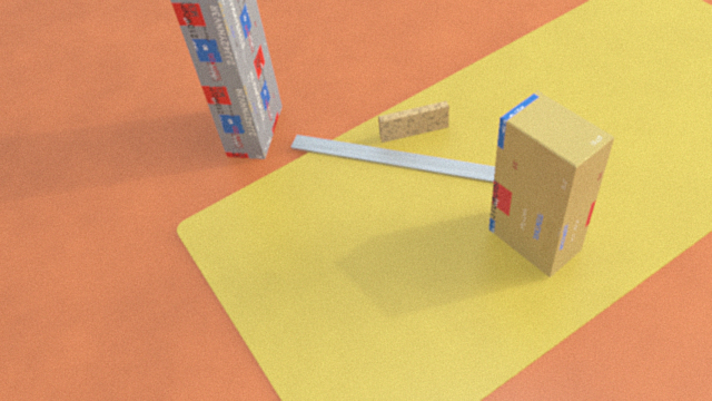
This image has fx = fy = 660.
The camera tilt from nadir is 40 deg.
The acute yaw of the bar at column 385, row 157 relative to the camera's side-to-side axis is 17 deg.
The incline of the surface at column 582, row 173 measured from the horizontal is 90 deg.
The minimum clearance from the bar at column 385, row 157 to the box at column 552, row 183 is 1.6 centimeters.
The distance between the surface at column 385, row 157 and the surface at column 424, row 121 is 4.3 centimeters.
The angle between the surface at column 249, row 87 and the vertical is 1 deg.
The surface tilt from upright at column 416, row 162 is 88 deg.
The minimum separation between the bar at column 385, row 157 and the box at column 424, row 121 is 0.8 centimeters.
